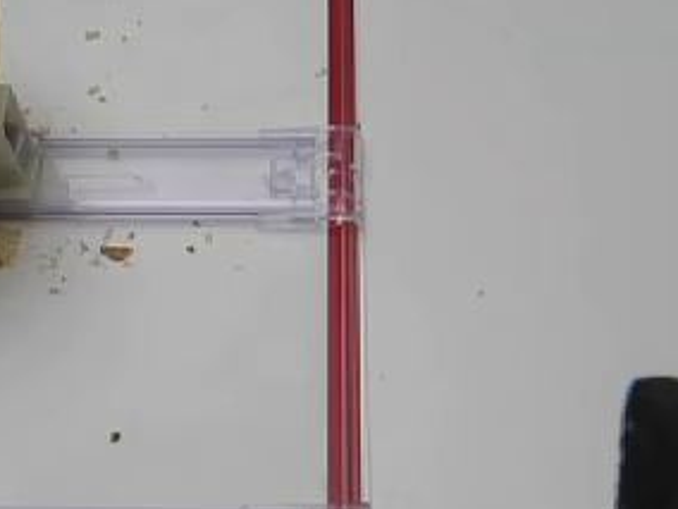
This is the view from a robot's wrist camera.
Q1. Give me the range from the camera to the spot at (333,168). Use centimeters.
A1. 39.2

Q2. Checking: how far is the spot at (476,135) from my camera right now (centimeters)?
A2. 40.3

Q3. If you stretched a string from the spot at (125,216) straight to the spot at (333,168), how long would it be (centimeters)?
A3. 7.2

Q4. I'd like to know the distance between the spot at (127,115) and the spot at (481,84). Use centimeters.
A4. 12.6

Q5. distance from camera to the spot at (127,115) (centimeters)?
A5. 40.7

